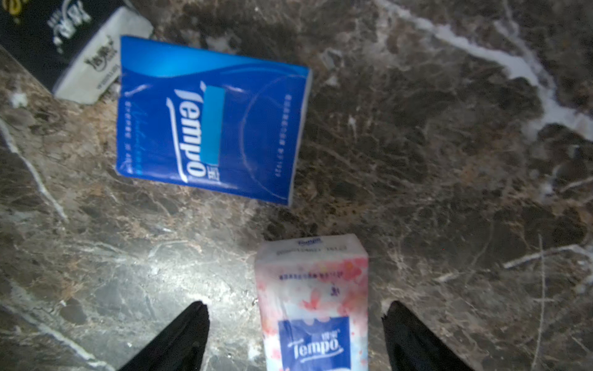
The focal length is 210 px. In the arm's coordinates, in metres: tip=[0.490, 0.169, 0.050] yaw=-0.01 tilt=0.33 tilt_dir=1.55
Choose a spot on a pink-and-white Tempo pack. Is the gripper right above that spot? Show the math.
Pink-and-white Tempo pack: at (313, 305)
Going straight down, the gripper lands at: (294, 307)
Offset right in the image ≈ 0.008 m
Offset up in the image ≈ 0.000 m
Image right, in the arm's axes = (cos(yaw), sin(yaw)) = (cos(-0.01), sin(-0.01)) = (1.000, -0.010)
Image up, in the arm's axes = (-sin(yaw), cos(yaw)) = (0.010, 1.000)
Move = offset right × image right + offset up × image up = 0.008 × (1.000, -0.010) + 0.000 × (0.010, 1.000) = (0.008, 0.000) m
Target = tip + move = (0.490, 0.169) + (0.008, 0.000) = (0.498, 0.169) m
Length of the move = √(0.008² + 0.000²) = 0.008 m
Lined up (within 0.02 m)? 0.008 < 0.02, so yes
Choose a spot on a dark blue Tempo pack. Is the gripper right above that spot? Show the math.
Dark blue Tempo pack: at (212, 118)
Going straight down, the gripper lands at: (294, 307)
Offset right in the image ≈ -0.034 m
Offset up in the image ≈ 0.078 m
Image right, in the arm's axes = (cos(yaw), sin(yaw)) = (cos(-0.01), sin(-0.01)) = (1.000, -0.010)
Image up, in the arm's axes = (-sin(yaw), cos(yaw)) = (0.010, 1.000)
Move = offset right × image right + offset up × image up = -0.034 × (1.000, -0.010) + 0.078 × (0.010, 1.000) = (-0.033, 0.078) m
Target = tip + move = (0.490, 0.169) + (-0.033, 0.078) = (0.457, 0.247) m
Length of the move = √((-0.033)² + 0.078²) = 0.085 m
Lined up (within 0.02 m)? 0.085 ≥ 0.02, so no
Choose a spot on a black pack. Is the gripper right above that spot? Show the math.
Black pack: at (64, 42)
Going straight down, the gripper lands at: (294, 307)
Offset right in the image ≈ -0.095 m
Offset up in the image ≈ 0.107 m
Image right, in the arm's axes = (cos(yaw), sin(yaw)) = (cos(-0.01), sin(-0.01)) = (1.000, -0.010)
Image up, in the arm's axes = (-sin(yaw), cos(yaw)) = (0.010, 1.000)
Move = offset right × image right + offset up × image up = -0.095 × (1.000, -0.010) + 0.107 × (0.010, 1.000) = (-0.094, 0.108) m
Target = tip + move = (0.490, 0.169) + (-0.094, 0.108) = (0.396, 0.277) m
Length of the move = √((-0.094)² + 0.108²) = 0.143 m
Lined up (within 0.02 m)? 0.143 ≥ 0.02, so no
